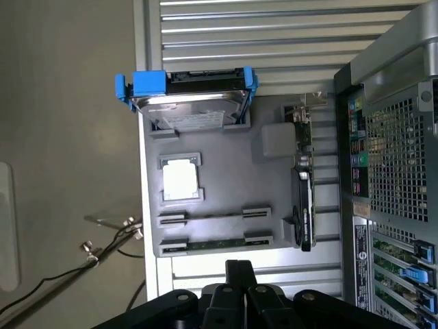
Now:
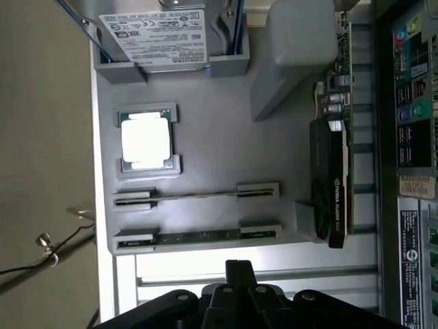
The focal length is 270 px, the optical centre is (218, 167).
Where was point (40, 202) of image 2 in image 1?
[59, 211]
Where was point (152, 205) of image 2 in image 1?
[185, 224]
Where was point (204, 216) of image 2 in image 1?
[219, 230]
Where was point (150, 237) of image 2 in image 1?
[185, 245]
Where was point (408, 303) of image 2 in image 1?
[360, 288]
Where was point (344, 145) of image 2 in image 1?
[309, 188]
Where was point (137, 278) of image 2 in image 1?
[172, 274]
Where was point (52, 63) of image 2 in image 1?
[69, 84]
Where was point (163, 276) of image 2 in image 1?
[191, 272]
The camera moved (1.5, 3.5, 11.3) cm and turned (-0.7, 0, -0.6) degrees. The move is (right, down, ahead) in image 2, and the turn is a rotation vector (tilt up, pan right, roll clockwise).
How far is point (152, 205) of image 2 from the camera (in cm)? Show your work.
In image 1: (185, 224)
Lens distortion: small
With the camera's turn undone = (185, 224) rotated by (0.7, 0, 0.6) degrees = (185, 220)
Disparity in x = 185 - 152 = 33 px
Pixels from centre = 185 - 218 = -33 px
Depth = (focal length * move right - pixels from centre * move ahead) / disparity = (270 * 1.5 - (-33) * 11.3) / 33 = (405 - (-372.9)) / 33 = 777.9 / 33 = 23.6 cm
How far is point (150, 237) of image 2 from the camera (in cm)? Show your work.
In image 1: (185, 245)
Lens distortion: small
With the camera's turn undone = (185, 245) rotated by (0.7, 0, 0.6) degrees = (184, 241)
Disparity in x = 184 - 150 = 34 px
Pixels from centre = 184 - 218 = -34 px
Depth = (focal length * move right - pixels from centre * move ahead) / disparity = (270 * 1.5 - (-34) * 11.3) / 34 = (405 - (-384.2)) / 34 = 789.2 / 34 = 23.2 cm
